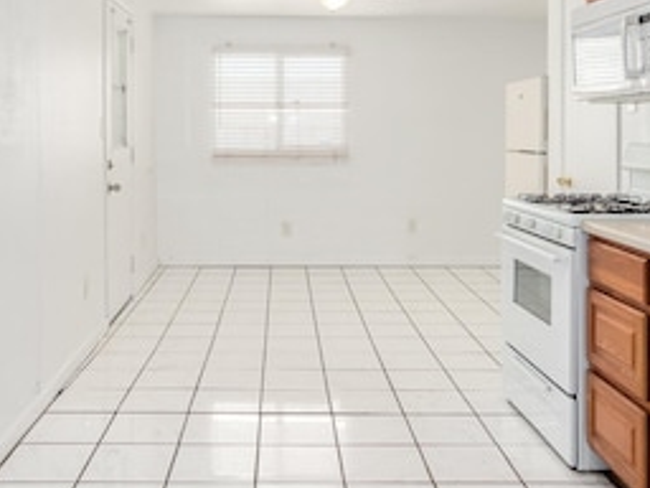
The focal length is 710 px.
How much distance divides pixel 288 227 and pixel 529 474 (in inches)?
158

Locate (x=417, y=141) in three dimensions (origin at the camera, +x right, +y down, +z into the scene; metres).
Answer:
(0.83, -0.98, 6.51)

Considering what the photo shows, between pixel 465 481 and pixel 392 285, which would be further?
pixel 392 285

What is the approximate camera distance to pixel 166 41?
6.07m

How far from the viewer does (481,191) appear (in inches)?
262

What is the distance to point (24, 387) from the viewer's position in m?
2.95

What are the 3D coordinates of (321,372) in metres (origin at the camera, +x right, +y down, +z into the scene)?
(-0.03, 0.63, 3.79)

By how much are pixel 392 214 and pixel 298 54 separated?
66.9 inches

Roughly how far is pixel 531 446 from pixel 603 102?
1.69 metres

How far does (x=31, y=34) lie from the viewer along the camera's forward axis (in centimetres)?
287

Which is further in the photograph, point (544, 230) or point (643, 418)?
point (544, 230)

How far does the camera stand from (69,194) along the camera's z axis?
3.50 meters

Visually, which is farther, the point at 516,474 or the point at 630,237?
the point at 516,474

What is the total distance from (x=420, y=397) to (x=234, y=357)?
3.50ft

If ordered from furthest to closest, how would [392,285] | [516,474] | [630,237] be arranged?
[392,285] > [516,474] > [630,237]

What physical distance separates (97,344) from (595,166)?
2.91m

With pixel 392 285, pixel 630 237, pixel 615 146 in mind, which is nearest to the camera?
pixel 630 237

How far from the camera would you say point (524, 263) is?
10.3 ft

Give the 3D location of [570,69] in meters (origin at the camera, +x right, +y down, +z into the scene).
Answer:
(1.36, -0.99, 3.97)

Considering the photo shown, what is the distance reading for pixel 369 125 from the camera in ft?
21.1

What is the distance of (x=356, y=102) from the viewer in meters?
6.39

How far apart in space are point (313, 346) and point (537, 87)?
89.3 inches

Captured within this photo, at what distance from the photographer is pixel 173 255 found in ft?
21.2
